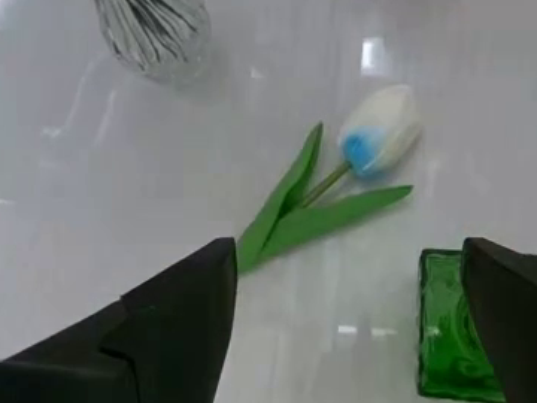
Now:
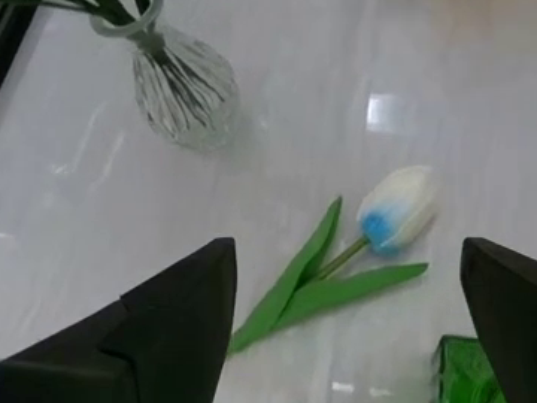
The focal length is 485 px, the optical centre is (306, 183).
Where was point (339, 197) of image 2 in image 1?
[319, 124]
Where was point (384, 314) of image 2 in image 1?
[369, 239]
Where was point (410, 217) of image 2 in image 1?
[392, 138]
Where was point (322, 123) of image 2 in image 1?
[300, 49]
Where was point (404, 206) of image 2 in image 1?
[386, 128]
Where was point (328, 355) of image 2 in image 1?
[314, 284]
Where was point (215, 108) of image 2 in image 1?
[186, 38]
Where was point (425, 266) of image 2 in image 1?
[410, 188]
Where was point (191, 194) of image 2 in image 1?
[168, 131]
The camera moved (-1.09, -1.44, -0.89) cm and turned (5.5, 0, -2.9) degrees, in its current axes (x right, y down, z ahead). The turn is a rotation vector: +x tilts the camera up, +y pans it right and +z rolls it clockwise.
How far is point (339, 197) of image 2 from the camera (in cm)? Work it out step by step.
In image 1: (319, 124)
Lens distortion: small
Corrected for the turn = (319, 124) rotated by (-5.5, 0, 2.9) degrees = (321, 172)
Parallax in y = 172 - 197 = -25 px
Pixels from centre = 172 - 183 = -11 px
Depth = (focal length * move down - pixels from centre * move ahead) / parallax = (485 * (-1.44) - (-11) * (-0.89)) / (-25) = (-698.4 - 9.79) / (-25) = -708.19 / (-25) = 28.3 cm
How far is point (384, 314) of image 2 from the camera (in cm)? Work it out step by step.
In image 1: (369, 239)
Lens distortion: small
Corrected for the turn = (369, 239) rotated by (-5.5, 0, 2.9) degrees = (366, 290)
Parallax in y = 290 - 314 = -24 px
Pixels from centre = 290 - 183 = 107 px
Depth = (focal length * move down - pixels from centre * move ahead) / parallax = (485 * (-1.44) - 107 * (-0.89)) / (-24) = (-698.4 - (-95.23)) / (-24) = -603.17 / (-24) = 25.1 cm
